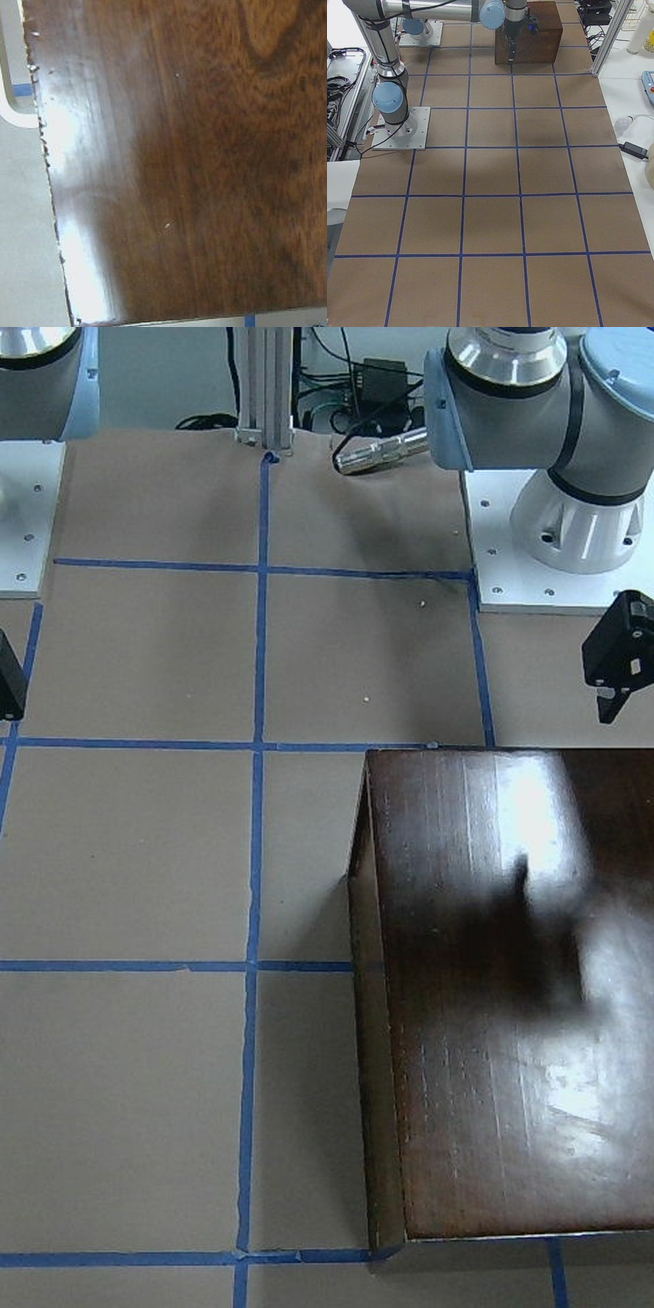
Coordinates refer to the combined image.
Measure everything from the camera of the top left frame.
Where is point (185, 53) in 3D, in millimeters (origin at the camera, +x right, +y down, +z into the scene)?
(9, -47, 223)

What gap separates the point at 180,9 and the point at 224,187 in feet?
0.261

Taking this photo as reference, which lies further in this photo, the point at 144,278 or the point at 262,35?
the point at 144,278

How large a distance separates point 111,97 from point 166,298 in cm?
9.6

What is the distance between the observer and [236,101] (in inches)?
8.94

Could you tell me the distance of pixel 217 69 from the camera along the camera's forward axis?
0.224 metres

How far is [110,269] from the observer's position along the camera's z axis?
24.7 cm

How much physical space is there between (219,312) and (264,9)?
13.9 cm

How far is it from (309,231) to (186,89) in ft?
0.280

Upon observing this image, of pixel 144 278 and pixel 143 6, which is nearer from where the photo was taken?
pixel 143 6

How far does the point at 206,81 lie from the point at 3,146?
27.5cm

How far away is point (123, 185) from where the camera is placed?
238 millimetres

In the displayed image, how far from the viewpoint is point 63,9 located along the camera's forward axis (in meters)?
0.220

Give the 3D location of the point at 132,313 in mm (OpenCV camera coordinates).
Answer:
(-15, 71, 251)

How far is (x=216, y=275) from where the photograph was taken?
0.246 m

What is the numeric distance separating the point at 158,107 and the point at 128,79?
0.017m

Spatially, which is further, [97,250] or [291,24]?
[97,250]

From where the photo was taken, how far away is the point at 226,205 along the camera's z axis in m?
0.238

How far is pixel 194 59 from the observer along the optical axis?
0.224 m

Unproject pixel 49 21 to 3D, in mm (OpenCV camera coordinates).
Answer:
(-47, -59, 222)

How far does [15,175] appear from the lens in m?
0.459
